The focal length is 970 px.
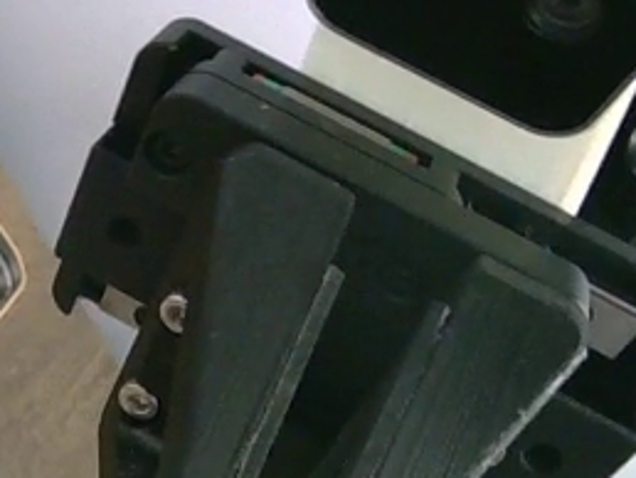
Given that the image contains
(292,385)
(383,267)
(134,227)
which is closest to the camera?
(292,385)

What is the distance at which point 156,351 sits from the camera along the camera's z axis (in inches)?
6.19

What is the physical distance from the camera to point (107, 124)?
72.9 centimetres

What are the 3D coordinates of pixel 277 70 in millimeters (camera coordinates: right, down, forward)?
(-7, -28, 160)

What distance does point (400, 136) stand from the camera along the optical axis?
0.526 ft

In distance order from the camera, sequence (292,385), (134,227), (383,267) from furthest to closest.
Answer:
(134,227), (383,267), (292,385)

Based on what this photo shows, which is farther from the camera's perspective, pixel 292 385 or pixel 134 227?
pixel 134 227

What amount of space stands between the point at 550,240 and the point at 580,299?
0.018m

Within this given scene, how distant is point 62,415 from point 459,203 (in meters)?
0.513

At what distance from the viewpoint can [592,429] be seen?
6.62 inches

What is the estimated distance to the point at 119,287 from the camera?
17.8 centimetres

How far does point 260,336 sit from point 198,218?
24mm

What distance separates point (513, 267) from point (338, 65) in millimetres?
47

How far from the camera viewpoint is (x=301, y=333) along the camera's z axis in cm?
12.7

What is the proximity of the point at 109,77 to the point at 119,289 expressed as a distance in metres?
0.571

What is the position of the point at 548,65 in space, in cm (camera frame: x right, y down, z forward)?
(2.9, -2.2, 12.9)

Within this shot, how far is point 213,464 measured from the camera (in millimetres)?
114

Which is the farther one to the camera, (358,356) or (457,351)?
(358,356)

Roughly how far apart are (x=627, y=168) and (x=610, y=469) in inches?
3.32

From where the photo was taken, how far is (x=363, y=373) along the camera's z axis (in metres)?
0.155

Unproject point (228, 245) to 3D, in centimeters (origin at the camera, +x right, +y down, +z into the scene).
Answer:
(-1.2, 0.1, 12.9)

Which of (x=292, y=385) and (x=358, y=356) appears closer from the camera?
(x=292, y=385)

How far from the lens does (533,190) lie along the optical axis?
0.555 feet
